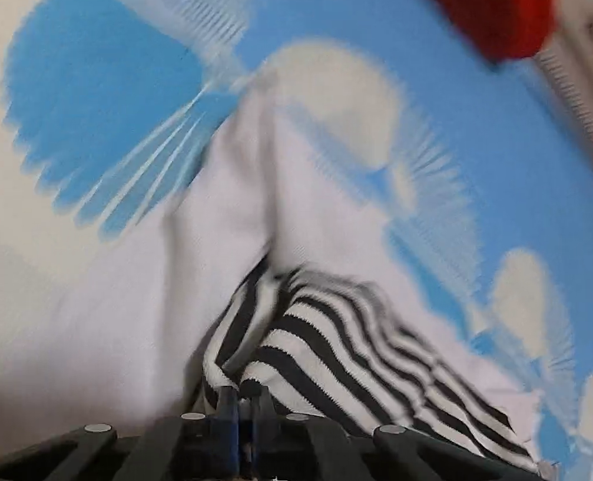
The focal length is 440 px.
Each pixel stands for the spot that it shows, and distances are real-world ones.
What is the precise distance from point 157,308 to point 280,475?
0.122m

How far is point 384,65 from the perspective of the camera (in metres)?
0.407

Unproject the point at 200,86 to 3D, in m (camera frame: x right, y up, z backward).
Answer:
(-0.058, 0.099, -0.262)

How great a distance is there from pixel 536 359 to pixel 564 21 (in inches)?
37.16

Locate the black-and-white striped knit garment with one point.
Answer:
(353,357)

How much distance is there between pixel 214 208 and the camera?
0.749 feet

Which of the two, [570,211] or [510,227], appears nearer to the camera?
[510,227]

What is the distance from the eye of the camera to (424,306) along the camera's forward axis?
1.057ft

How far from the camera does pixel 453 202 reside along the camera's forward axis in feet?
1.304

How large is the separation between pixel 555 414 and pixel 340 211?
15.01 inches

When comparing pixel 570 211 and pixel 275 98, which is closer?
pixel 275 98

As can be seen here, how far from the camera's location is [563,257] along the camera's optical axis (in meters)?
0.556

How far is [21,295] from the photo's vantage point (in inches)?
6.46

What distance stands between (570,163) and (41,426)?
36.07 inches

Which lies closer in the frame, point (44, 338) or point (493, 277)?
point (44, 338)

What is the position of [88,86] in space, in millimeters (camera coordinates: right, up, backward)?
(-113, 90, -216)

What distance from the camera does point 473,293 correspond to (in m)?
0.375

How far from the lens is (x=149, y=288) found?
7.90 inches
